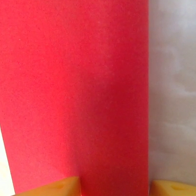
Input: How far must the jaws travel forward to reach the level of the sheet at [70, 93]?
Output: 0.4 inches
Input: What left-right and up-down translation of the end effector aligns it with the sheet at [70, 93], leaving depth alone?
Output: Left 0.8 inches and up 1.8 inches
